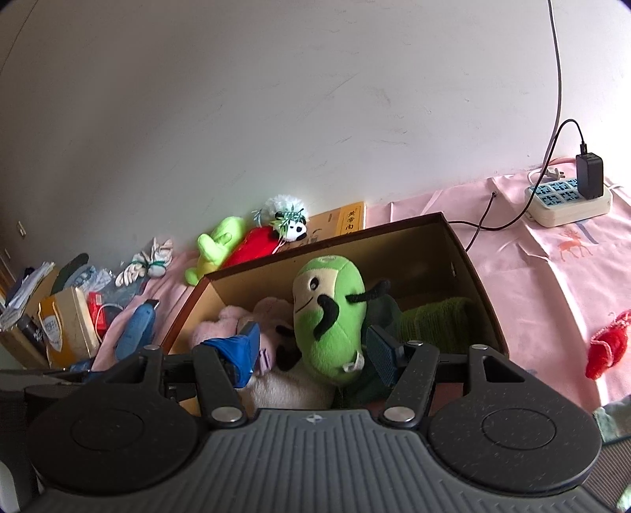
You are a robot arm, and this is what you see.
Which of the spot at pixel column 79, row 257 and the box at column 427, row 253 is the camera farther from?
The spot at pixel column 79, row 257, I'd say.

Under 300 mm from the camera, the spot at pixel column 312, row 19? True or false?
False

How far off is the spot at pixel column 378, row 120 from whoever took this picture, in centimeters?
About 53.5 cm.

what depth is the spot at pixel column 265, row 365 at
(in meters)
Around 0.258 m.

